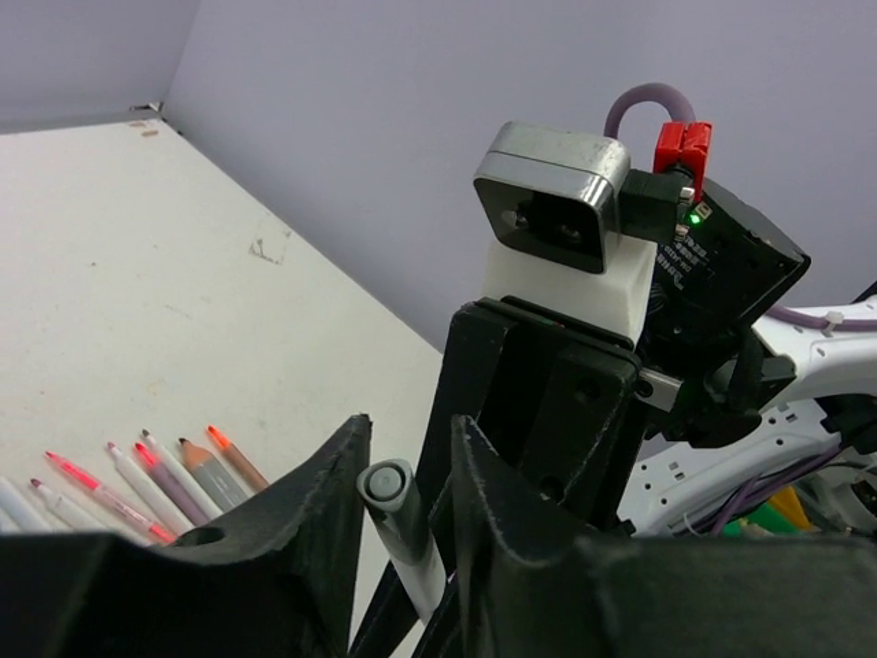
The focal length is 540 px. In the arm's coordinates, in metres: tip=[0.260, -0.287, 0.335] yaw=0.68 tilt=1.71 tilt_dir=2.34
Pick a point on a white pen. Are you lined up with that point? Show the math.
White pen: pixel (147, 490)
Spot straight below the gripper: below the image
Gap right in the image ≈ -0.055 m
Gap up in the image ≈ 0.146 m
Image right, in the arm's axes = (cos(yaw), sin(yaw)) = (cos(0.68), sin(0.68)) = (0.778, 0.629)
Image up, in the arm's axes = (-sin(yaw), cos(yaw)) = (-0.629, 0.778)
Move = gap right * image right + gap up * image up = -0.055 * (0.778, 0.629) + 0.146 * (-0.629, 0.778) = (-0.135, 0.079) m
Goal = tip + move = (0.260, -0.287) + (-0.135, 0.079) = (0.125, -0.208) m
Length of the move = sqrt((-0.135)^2 + 0.079^2) = 0.156 m
Lined up (within 0.02 m)? 0.156 >= 0.02, so no
